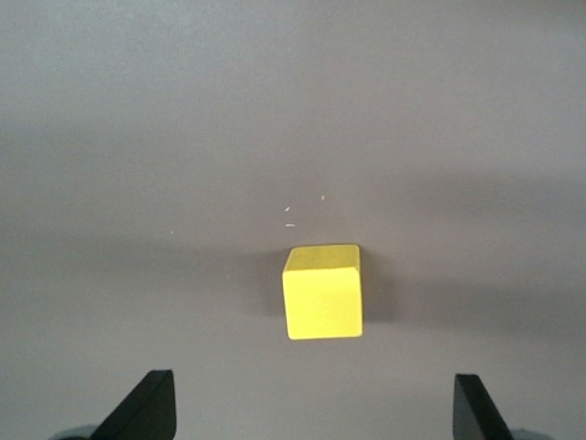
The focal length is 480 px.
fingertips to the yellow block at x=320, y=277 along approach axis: 14.2 centimeters.
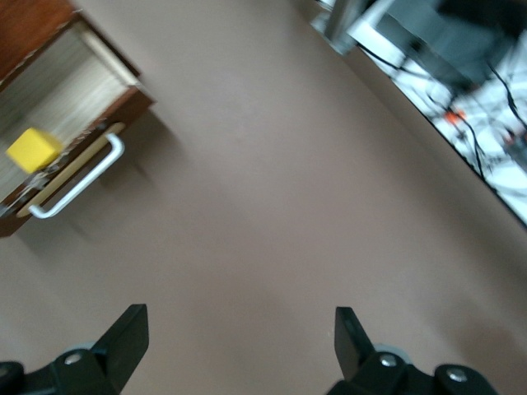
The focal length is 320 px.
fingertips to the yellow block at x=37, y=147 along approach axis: 29.6 centimeters.
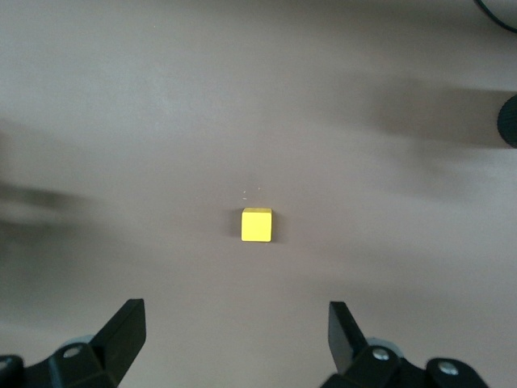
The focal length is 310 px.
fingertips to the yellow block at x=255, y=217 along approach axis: 36.1 centimeters.
